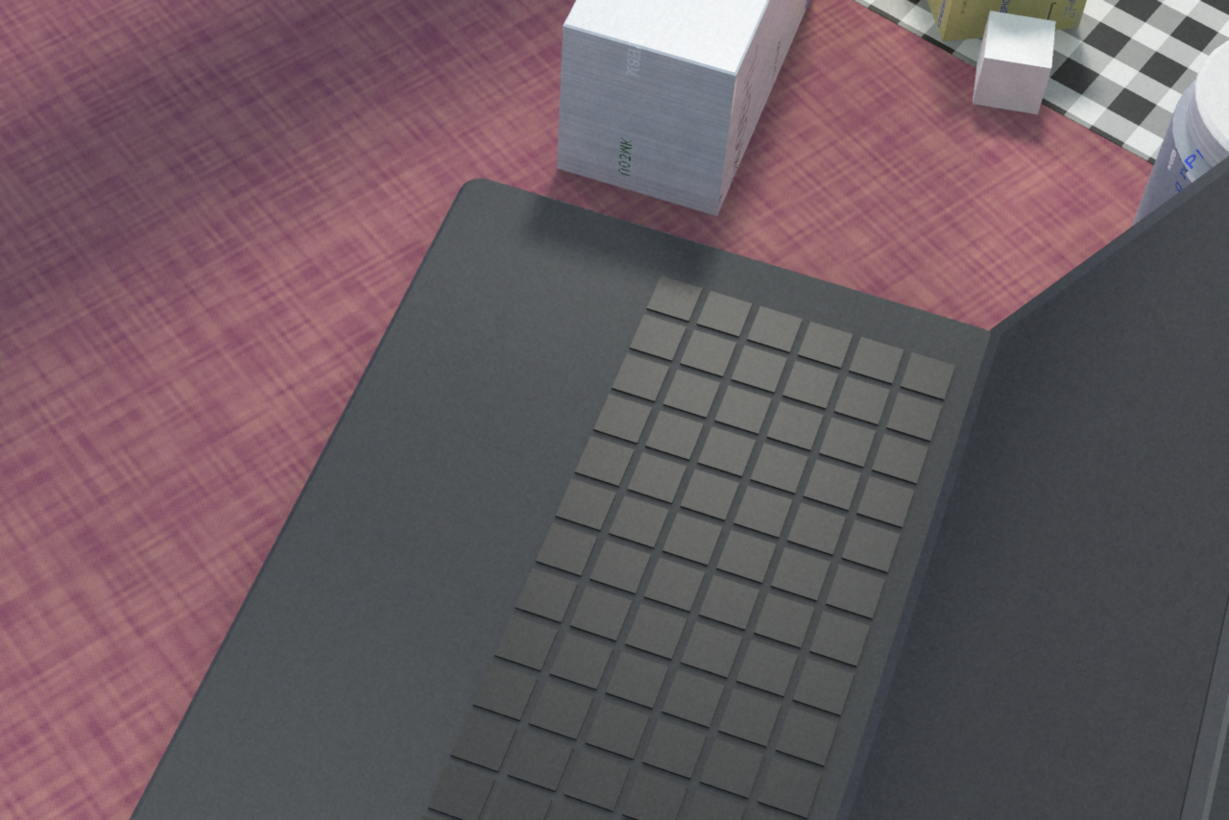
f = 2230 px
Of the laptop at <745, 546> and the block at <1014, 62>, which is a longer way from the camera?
block
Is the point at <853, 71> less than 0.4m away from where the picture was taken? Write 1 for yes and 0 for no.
0
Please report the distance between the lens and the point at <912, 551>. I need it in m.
0.749
